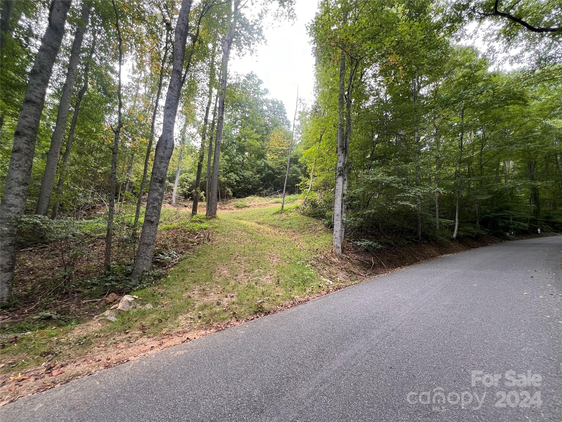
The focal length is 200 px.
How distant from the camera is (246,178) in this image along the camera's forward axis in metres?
22.8

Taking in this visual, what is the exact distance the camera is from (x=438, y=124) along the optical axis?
11781 mm

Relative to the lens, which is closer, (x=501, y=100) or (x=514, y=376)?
(x=514, y=376)

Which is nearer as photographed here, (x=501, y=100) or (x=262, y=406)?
(x=262, y=406)

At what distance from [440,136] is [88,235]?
51.7 feet

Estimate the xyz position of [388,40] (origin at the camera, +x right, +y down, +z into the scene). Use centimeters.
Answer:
(350, -551, 639)

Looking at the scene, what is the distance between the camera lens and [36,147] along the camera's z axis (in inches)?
305

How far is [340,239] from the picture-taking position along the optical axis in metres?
7.62

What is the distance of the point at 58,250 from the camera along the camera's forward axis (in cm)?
456

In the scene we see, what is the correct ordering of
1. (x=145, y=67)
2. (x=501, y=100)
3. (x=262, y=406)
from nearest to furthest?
1. (x=262, y=406)
2. (x=145, y=67)
3. (x=501, y=100)

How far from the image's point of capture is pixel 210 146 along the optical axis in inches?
420

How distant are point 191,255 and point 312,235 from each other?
5673 mm

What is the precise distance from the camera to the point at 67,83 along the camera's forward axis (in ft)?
22.4

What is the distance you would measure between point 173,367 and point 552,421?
3542mm

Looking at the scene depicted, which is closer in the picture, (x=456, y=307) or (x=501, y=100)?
(x=456, y=307)

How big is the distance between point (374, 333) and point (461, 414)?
1336 mm

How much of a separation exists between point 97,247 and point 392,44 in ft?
38.1

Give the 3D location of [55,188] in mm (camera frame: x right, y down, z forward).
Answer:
(-8683, -859, 7582)

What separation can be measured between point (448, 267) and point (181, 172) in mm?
22382

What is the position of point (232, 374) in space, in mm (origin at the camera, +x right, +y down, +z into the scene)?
(-541, 1837, 2215)

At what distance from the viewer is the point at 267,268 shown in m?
5.91

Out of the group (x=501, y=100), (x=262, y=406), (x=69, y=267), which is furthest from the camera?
(x=501, y=100)

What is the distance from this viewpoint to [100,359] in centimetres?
266
